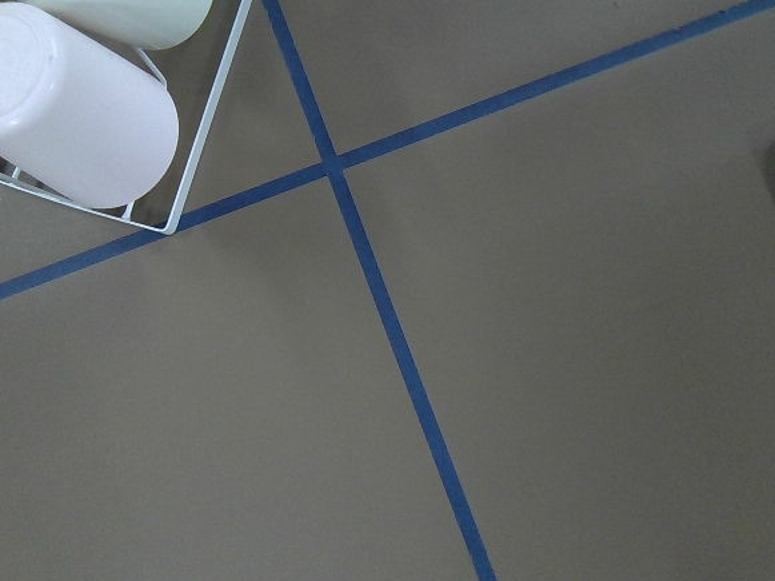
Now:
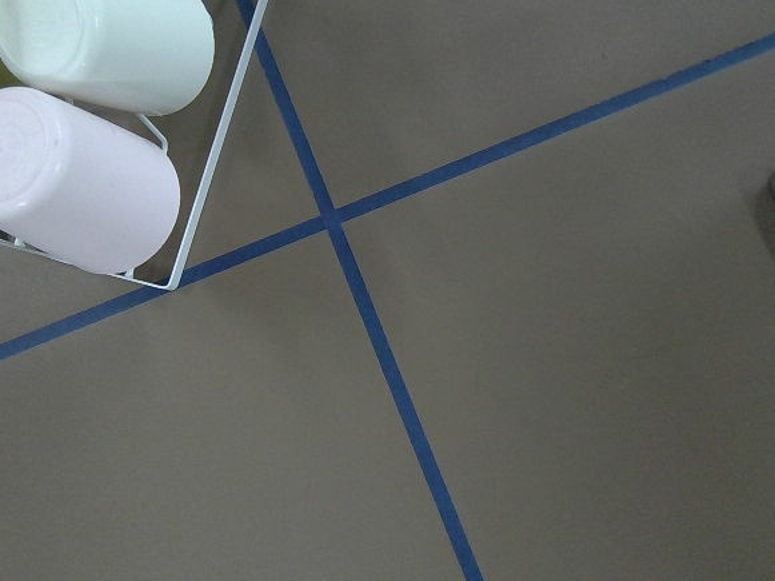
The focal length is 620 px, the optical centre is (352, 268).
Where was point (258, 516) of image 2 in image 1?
[252, 462]
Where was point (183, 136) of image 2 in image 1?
[183, 79]
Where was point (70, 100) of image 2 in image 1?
[66, 21]
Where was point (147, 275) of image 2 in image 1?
[145, 219]
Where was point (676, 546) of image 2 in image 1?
[673, 501]
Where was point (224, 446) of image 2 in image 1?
[220, 392]
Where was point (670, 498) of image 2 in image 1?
[668, 453]
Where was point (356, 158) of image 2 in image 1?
[360, 104]
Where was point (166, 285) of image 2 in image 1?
[163, 228]
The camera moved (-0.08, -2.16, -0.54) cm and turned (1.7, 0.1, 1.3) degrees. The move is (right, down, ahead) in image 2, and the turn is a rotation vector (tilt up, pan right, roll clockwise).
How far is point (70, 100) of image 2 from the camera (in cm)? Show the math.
In image 1: (66, 21)
Lens distortion: small
Without the rotation = (66, 21) rotated by (-1.7, -0.1, -1.3) degrees = (63, 48)
Shift in y = 48 − 100 = -52 px
Pixels from centre = 48 − 268 = -220 px
Depth = (focal length × move down − pixels from centre × move ahead) ÷ shift = (620 × (-2.16) − (-220) × (-0.54)) ÷ (-52) = (-1339.2 − 118.8) ÷ (-52) = -1458 ÷ (-52) = 28.0 cm
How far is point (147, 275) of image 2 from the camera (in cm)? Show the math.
In image 1: (145, 219)
Lens distortion: small
Without the rotation = (145, 219) rotated by (-1.7, -0.1, -1.3) degrees = (143, 242)
Shift in y = 242 − 275 = -33 px
Pixels from centre = 242 − 268 = -26 px
Depth = (focal length × move down − pixels from centre × move ahead) ÷ shift = (620 × (-2.16) − (-26) × (-0.54)) ÷ (-33) = (-1339.2 − 14.04) ÷ (-33) = -1353.24 ÷ (-33) = 41.0 cm
